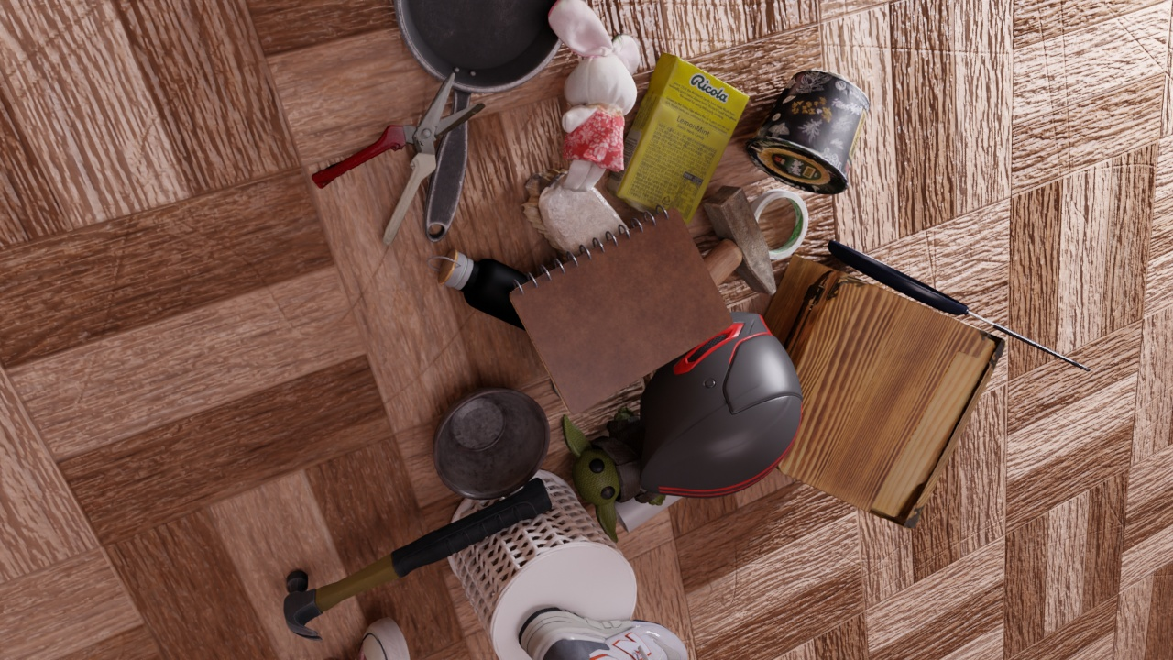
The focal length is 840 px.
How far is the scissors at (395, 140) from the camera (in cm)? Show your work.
Edges: (312, 181), (484, 104)
Actual size across the view ≈ 19.8 cm
Apparent size = √((484 − 312)² + (181 − 104)²) = 188 px
Depth = focal length × actual size ÷ apparent size = 840 × 19.8 ÷ 188 = 88.5 cm
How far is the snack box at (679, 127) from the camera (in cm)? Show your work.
Edges: (707, 72), (641, 211)
Actual size across the view ≈ 18.6 cm
Apparent size = √((707 − 641)² + (211 − 72)²) = 154 px
Depth = focal length × actual size ÷ apparent size = 840 × 18.6 ÷ 154 = 101.5 cm
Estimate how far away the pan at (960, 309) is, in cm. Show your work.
Edges: (827, 242), (1088, 372)
Actual size across the view ≈ 38.2 cm
Apparent size = √((1088 − 827)² + (372 − 242)²) = 292 px
Depth = focal length × actual size ÷ apparent size = 840 × 38.2 ÷ 292 = 109.9 cm
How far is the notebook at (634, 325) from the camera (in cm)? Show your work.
Edges: (539, 356), (705, 261)
Actual size across the view ≈ 22.1 cm
Apparent size = √((705 − 539)² + (356 − 261)²) = 191 px
Depth = focal length × actual size ÷ apparent size = 840 × 22.1 ÷ 191 = 97.2 cm
